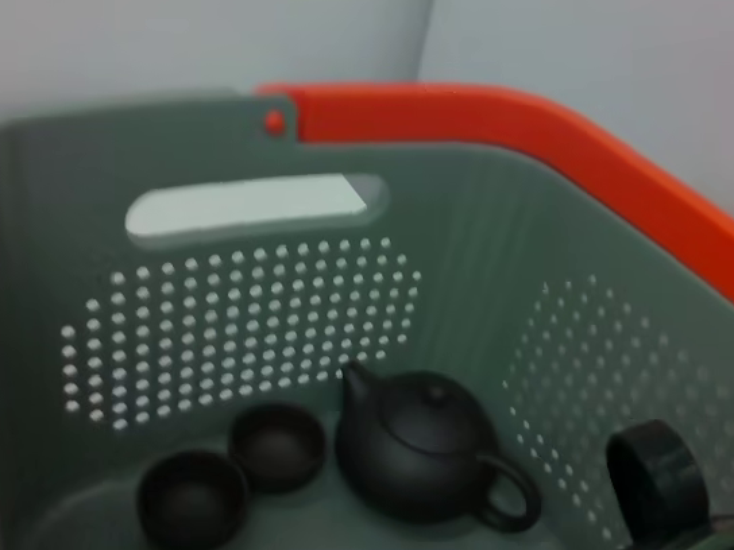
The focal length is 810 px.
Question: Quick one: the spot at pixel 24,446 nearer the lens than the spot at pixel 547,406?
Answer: Yes.

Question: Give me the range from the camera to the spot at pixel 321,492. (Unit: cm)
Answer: About 40.0 cm.

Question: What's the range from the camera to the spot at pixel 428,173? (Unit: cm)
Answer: About 36.4 cm.

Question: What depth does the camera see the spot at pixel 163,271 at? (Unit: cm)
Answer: About 33.7 cm.

